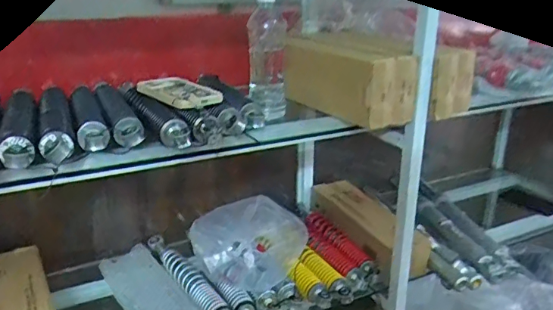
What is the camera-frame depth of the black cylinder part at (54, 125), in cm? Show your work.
Edges: (56, 87), (56, 164)
True size parallel to the image plane: about 12.0 cm
Size in the image = 164 - 87 = 77 px
Focal length: about 480 px
Distance = focal length * true size / size in the image = 480 * 12.0 / 77 = 74.8 cm
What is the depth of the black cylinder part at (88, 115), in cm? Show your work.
Edges: (84, 86), (95, 152)
True size parallel to the image plane: about 10.3 cm
Size in the image = sqrt((95 - 84)^2 + (152 - 86)^2) = 67 px
Distance = focal length * true size / size in the image = 480 * 10.3 / 67 = 73.8 cm
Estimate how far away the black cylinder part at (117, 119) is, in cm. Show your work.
Edges: (106, 83), (132, 147)
True size parallel to the image plane: about 11.0 cm
Size in the image = sqrt((132 - 106)^2 + (147 - 83)^2) = 69 px
Distance = focal length * true size / size in the image = 480 * 11.0 / 69 = 76.5 cm
